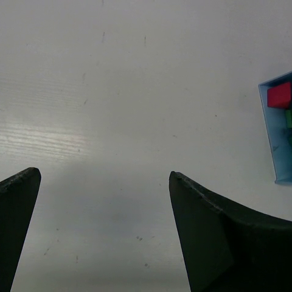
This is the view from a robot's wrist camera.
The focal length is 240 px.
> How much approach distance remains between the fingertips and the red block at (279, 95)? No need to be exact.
22 cm
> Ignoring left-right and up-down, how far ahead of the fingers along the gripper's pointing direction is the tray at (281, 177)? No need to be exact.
13 cm
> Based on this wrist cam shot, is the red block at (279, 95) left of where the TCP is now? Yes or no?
no
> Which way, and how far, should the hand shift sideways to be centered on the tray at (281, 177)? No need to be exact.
right 28 cm
